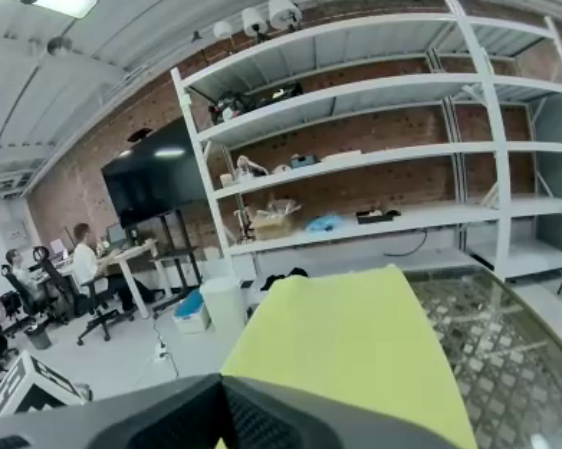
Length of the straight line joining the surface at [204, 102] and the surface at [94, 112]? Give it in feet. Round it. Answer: 5 feet
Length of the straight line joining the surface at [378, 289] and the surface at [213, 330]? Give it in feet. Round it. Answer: 5 feet
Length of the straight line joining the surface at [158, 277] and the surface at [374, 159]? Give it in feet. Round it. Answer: 8 feet
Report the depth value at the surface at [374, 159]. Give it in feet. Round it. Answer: 4 feet
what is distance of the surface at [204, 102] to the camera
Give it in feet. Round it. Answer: 6 feet
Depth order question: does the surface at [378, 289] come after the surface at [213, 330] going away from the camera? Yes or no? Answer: No
